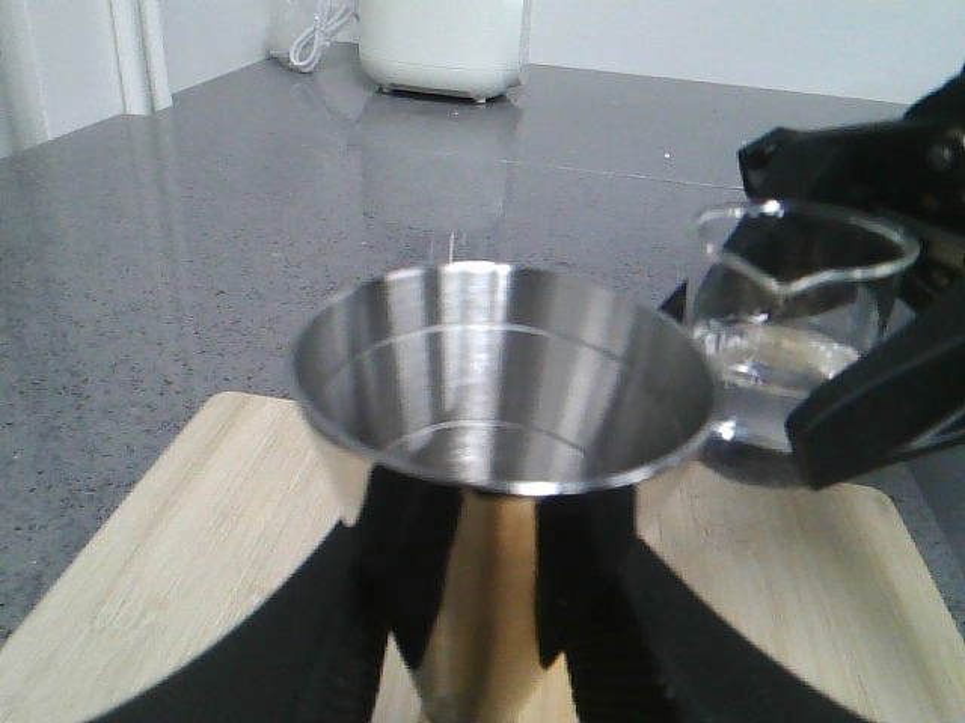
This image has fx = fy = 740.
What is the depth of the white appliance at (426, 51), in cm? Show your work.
Actual size ≈ 20.5 cm
Edge pixels: (359, 51), (526, 51)
Size in pixels = 526 - 359 = 167 px
Depth = focal length · actual size / size in pixels = 740 · 20.5 / 167 = 90.8 cm
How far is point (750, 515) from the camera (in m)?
0.278
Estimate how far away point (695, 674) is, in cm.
6.9
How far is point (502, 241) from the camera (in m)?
0.545
